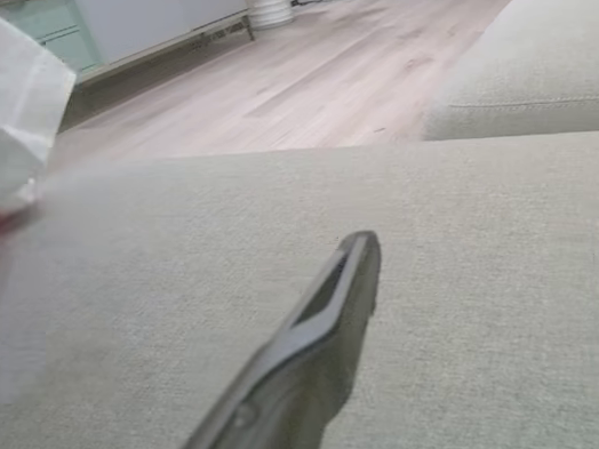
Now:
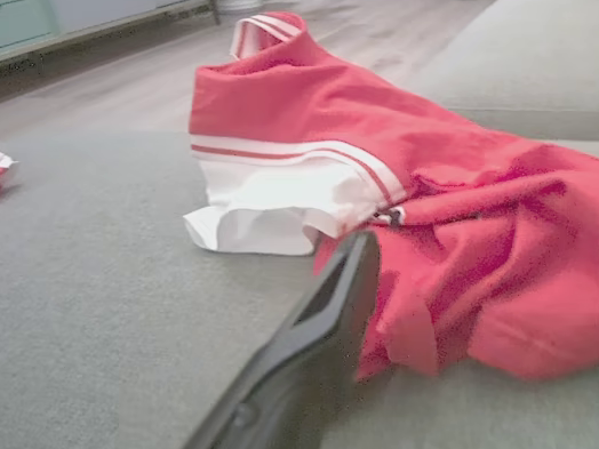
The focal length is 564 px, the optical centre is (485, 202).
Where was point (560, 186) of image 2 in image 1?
moved
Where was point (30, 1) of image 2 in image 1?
[72, 36]
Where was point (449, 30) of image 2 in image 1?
[478, 23]
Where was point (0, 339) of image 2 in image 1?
[34, 396]
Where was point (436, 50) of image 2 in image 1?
[466, 45]
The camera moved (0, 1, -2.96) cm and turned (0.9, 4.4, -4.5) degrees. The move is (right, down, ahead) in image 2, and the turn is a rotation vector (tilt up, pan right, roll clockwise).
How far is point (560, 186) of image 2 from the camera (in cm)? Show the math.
Match in image 1: it moved, so can't triangulate
Depth ≈ 24.5 cm
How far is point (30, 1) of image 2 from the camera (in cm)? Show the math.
Match in image 1: (72, 36)
Lens distortion: too large to triangulate
Depth ≈ 203.0 cm
